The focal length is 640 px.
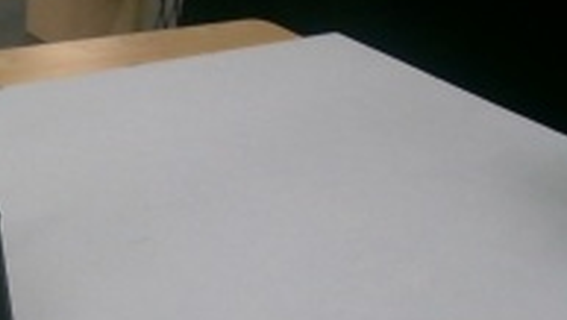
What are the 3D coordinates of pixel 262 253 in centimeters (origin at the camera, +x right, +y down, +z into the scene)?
(-1.0, 4.7, 31.4)

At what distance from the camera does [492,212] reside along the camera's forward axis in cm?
41.7

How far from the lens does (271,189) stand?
37.4 centimetres

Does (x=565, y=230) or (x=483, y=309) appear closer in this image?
(x=483, y=309)

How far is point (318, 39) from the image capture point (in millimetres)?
657

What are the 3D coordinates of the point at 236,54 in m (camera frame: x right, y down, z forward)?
(-0.041, -0.091, 0.561)

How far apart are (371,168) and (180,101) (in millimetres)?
141

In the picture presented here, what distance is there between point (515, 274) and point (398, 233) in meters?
0.07

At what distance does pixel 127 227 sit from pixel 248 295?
7.0cm

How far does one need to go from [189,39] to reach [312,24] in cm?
91.5

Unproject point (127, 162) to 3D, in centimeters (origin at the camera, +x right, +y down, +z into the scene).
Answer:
(-8.9, 0.2, 36.1)

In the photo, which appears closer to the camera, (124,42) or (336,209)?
(336,209)

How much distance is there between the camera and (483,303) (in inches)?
12.74

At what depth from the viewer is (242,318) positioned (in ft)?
0.88

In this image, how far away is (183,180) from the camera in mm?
359

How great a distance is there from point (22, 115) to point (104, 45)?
0.20 m

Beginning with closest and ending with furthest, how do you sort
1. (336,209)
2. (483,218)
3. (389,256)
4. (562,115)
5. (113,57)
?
(389,256) → (336,209) → (483,218) → (113,57) → (562,115)

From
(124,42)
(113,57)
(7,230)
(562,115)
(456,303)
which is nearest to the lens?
(7,230)

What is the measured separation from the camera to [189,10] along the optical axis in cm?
163.4

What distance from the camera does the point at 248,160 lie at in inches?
15.70

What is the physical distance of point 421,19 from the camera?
130.2 centimetres

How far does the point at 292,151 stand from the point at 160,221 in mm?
132
